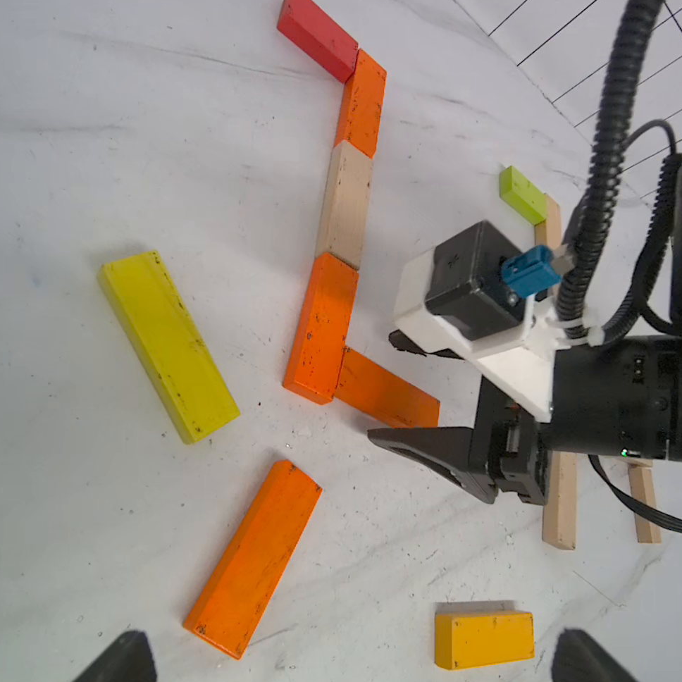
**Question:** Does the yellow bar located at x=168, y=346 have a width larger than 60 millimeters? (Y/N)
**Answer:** N

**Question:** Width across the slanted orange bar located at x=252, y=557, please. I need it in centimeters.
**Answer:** ~3.1 centimeters

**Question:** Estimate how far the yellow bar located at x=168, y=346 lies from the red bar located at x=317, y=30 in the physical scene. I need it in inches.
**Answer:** ~10.0 inches

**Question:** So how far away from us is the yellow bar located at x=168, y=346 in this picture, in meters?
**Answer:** ~0.227 meters

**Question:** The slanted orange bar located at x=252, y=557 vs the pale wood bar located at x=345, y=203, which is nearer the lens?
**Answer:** the slanted orange bar

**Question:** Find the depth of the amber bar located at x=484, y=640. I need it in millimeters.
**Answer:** ~323 millimeters

